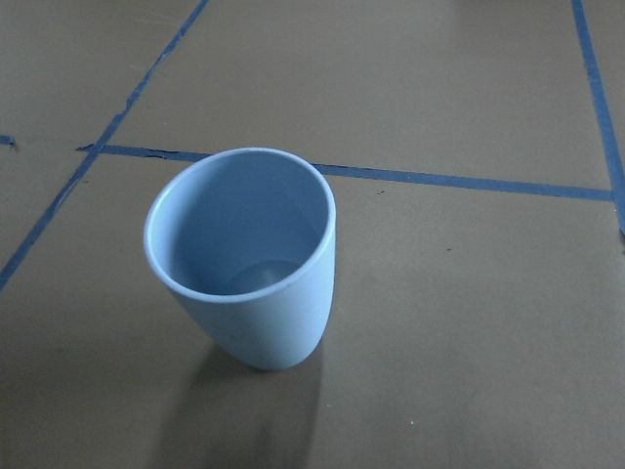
Distance from camera: which is greater, the spot at column 562, row 246 or the spot at column 460, row 96? The spot at column 460, row 96, it's more distant.
